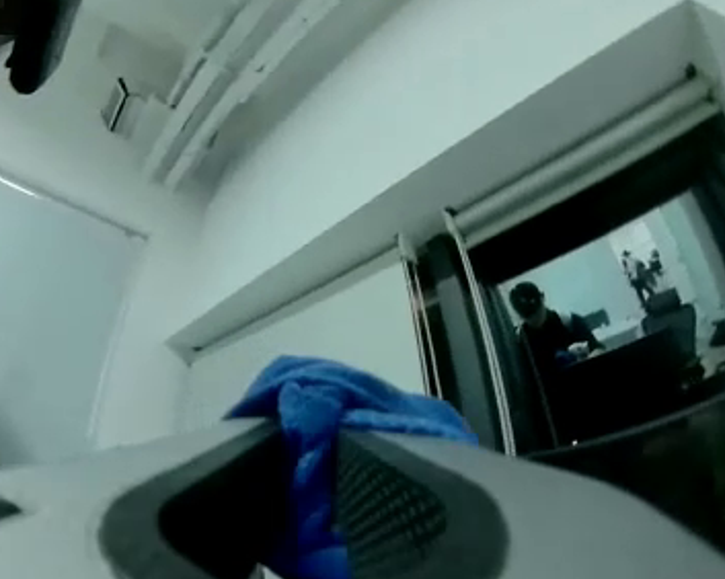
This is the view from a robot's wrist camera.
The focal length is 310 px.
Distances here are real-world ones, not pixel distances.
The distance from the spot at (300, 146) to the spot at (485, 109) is 77.9 centimetres.
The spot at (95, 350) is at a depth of 112.6 centimetres.
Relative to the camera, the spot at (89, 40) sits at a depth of 133.2 centimetres.
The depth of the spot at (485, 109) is 57.0 centimetres.
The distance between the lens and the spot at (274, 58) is 114.7 centimetres.
